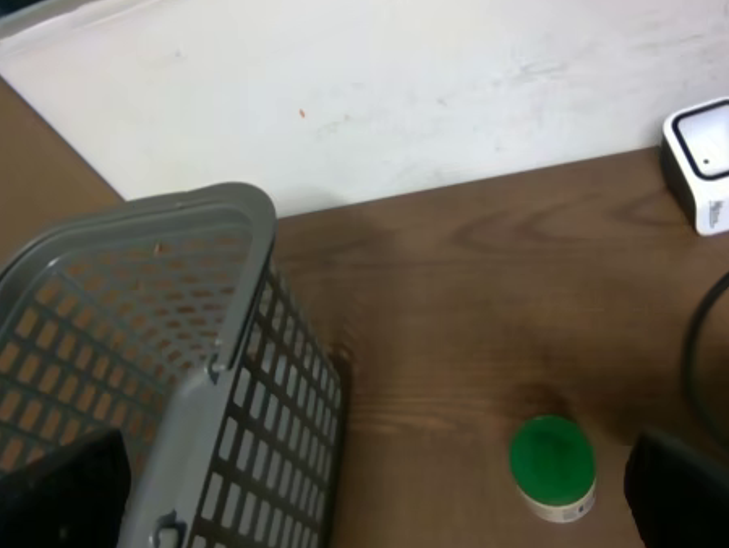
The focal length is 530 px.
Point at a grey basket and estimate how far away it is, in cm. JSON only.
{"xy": [133, 333], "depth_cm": 57.9}
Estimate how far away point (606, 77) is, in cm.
59.1
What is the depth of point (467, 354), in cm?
58.0
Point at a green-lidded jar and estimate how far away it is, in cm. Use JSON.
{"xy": [551, 449], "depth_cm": 41.6}
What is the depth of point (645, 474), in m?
0.088
